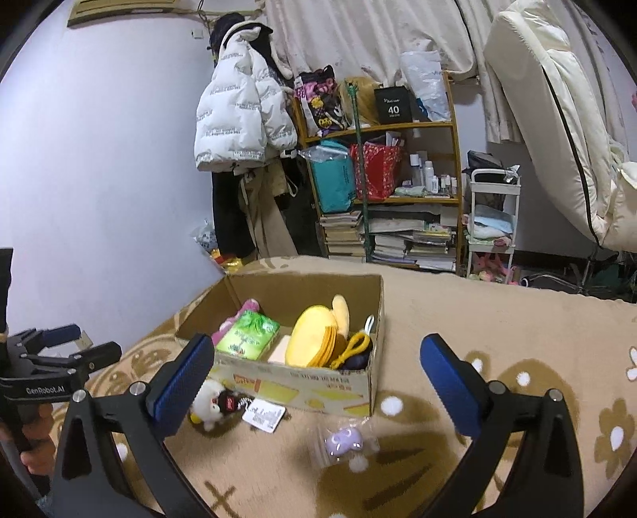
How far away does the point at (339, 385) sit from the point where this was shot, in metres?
0.211
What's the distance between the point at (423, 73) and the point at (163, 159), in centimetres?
130.0
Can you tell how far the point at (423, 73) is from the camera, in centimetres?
69.5
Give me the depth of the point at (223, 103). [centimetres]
76.8
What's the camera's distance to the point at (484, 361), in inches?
10.4
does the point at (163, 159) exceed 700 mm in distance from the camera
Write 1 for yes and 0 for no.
1
